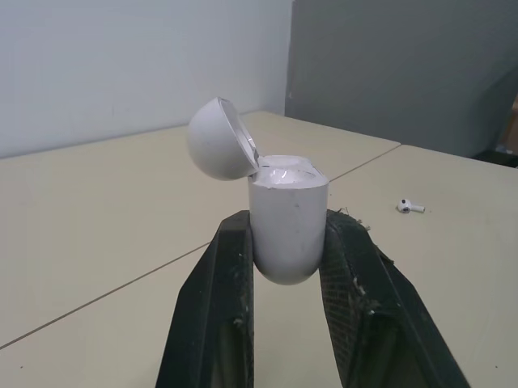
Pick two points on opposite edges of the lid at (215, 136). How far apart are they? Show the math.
Actual size ≈ 1.9 cm
Edge pixels: (200, 109), (238, 178)
Size in the image = √((238 - 200)² + (178 - 109)²) = 79 px
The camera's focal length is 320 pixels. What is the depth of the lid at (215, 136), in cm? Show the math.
Depth = focal length × actual size / size in the image = 320 × 1.9 / 79 = 7.7 cm
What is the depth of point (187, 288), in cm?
6.6
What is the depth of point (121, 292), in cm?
24.5
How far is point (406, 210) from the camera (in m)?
0.35
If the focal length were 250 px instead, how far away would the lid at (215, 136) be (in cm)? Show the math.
Depth = focal length × actual size / size in the image = 250 × 1.9 / 79 = 6.0 cm
